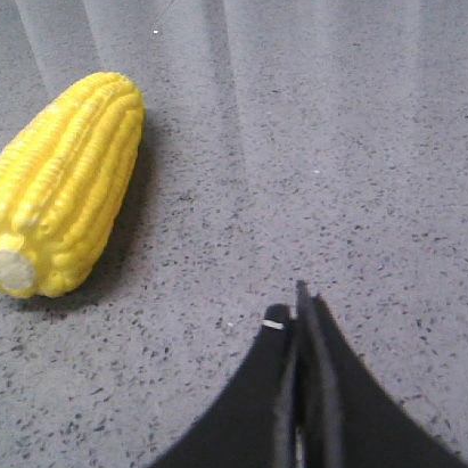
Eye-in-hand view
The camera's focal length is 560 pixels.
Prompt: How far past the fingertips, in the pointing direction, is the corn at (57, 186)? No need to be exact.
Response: It's 4 in.

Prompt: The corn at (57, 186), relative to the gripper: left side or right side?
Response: Pretty sure it's left.

